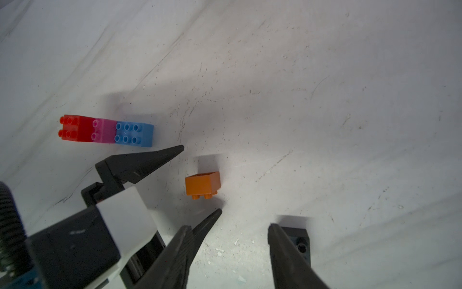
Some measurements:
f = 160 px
Q: Say whether the orange-brown brick at column 202, row 184 is left of the gripper. True or false?
A: true
Q: right shift needed to reach the pink brick at column 103, row 135? True or false?
A: false
Q: how far forward must the claw go to be level with the pink brick at column 103, row 135
I need it in cm.
A: 13.7 cm
